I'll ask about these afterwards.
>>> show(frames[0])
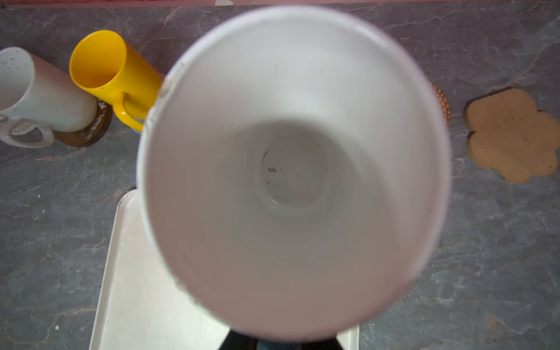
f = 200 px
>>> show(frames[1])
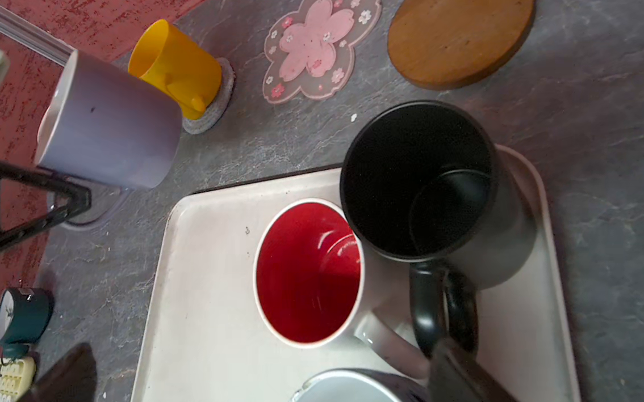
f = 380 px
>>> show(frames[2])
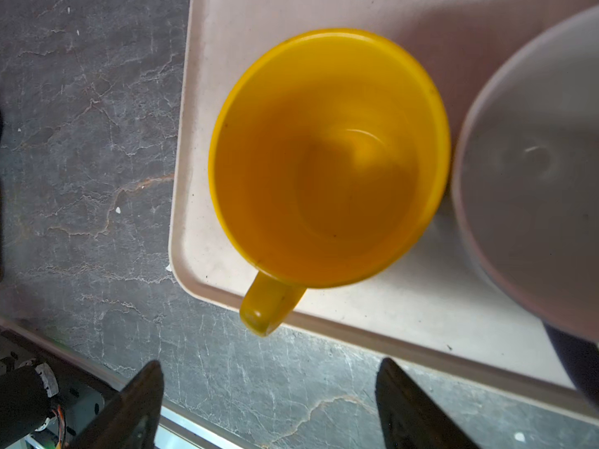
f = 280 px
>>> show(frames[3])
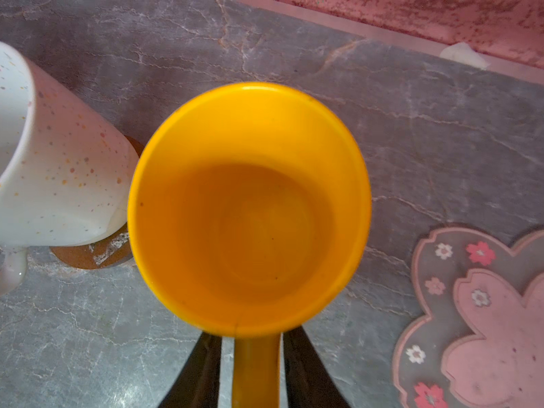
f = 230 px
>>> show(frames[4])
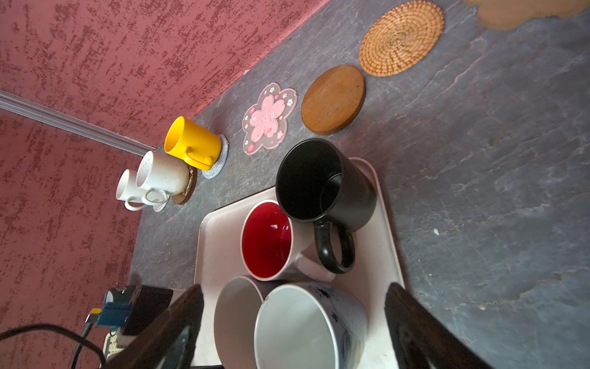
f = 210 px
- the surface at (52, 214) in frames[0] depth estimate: 34.7 centimetres.
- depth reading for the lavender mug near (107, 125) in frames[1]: 23.5 centimetres.
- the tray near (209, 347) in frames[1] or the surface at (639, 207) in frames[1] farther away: The tray near (209, 347) in frames[1].
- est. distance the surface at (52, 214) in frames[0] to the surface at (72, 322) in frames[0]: 17.3 centimetres.
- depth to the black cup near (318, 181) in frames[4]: 28.2 centimetres.
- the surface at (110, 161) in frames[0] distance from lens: 35.0 centimetres.
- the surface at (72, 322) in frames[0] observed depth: 31.5 centimetres.
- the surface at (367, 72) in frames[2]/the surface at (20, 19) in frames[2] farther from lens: The surface at (20, 19) in frames[2].
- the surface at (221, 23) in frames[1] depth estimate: 54.3 centimetres.
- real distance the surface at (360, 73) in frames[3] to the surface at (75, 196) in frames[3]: 22.4 centimetres.
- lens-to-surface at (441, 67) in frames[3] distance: 20.0 centimetres.
